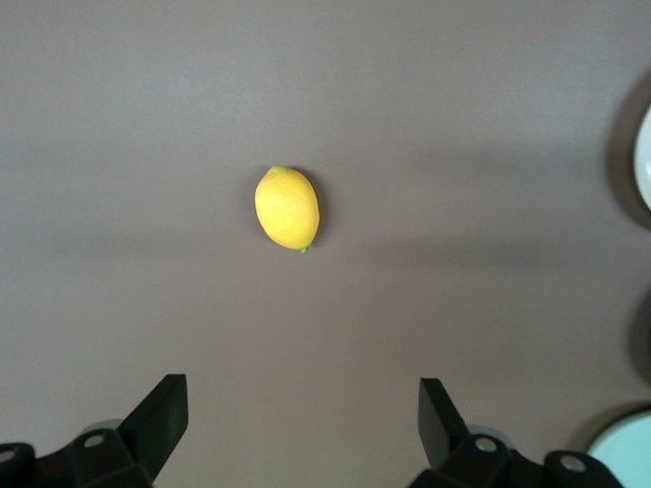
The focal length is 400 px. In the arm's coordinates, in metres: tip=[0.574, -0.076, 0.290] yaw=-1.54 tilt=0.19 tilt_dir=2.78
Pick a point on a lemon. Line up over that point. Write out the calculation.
Lemon: at (286, 197)
Where the gripper would land: (338, 235)
Gap right in the picture: about -0.047 m
Gap up in the picture: about 0.050 m
Picture right, in the arm's axes = (cos(yaw), sin(yaw)) = (cos(-1.54), sin(-1.54)) = (0.031, -1.000)
Picture up, in the arm's axes = (-sin(yaw), cos(yaw)) = (1.000, 0.031)
Move = gap right * picture right + gap up * picture up = -0.047 * (0.031, -1.000) + 0.050 * (1.000, 0.031) = (0.049, 0.049) m
Target = tip + move = (0.574, -0.076) + (0.049, 0.049) = (0.623, -0.027) m
Length of the move = sqrt(0.049^2 + 0.049^2) = 0.069 m
Lined up before the move (within 0.02 m)? 0.069 >= 0.02, so no
